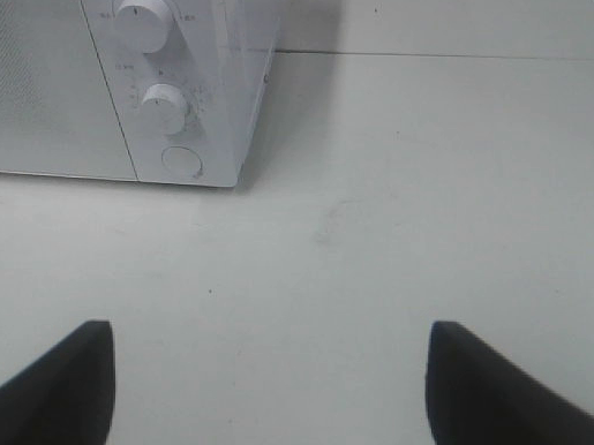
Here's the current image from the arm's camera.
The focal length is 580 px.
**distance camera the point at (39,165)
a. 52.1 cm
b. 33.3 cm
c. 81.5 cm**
a

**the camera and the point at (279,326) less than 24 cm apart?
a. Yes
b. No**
b

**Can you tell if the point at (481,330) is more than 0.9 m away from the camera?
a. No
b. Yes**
a

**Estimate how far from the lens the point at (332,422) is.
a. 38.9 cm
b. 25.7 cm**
a

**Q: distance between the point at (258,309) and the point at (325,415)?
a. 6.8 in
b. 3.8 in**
b

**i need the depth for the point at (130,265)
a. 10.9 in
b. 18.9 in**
b

